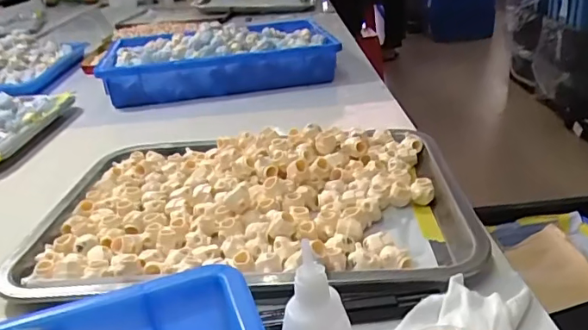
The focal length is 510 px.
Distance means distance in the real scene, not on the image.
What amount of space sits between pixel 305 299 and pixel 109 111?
0.62 metres

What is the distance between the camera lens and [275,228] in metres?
0.39

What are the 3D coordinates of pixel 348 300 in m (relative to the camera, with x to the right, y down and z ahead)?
(0.035, 0.087, 0.328)

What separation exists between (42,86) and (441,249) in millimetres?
740

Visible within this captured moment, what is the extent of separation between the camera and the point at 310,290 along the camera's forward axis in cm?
23.7

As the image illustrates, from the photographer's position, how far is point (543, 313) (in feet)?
1.03

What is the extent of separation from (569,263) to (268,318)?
45.9 centimetres

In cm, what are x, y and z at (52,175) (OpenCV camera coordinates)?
(-27.7, 1.2, 60.0)

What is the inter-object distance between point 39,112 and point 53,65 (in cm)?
29.9

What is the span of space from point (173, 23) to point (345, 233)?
39.13 inches

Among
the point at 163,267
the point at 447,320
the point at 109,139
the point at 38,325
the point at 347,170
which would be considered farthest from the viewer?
the point at 109,139

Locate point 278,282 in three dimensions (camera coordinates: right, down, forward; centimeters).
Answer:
(-1.0, 7.8, 34.2)

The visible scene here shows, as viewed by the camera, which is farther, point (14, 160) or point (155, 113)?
point (155, 113)

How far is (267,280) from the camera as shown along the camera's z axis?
0.34m

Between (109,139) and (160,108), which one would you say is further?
(160,108)

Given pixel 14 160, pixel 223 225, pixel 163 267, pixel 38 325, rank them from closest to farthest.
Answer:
1. pixel 38 325
2. pixel 163 267
3. pixel 223 225
4. pixel 14 160

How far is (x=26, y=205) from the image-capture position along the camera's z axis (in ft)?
1.96

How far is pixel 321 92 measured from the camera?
0.79 metres

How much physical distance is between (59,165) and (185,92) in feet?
0.73

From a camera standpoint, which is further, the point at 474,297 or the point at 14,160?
the point at 14,160

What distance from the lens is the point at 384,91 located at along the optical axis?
79.1cm

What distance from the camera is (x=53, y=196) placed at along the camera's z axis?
1.979 ft

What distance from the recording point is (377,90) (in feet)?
2.54
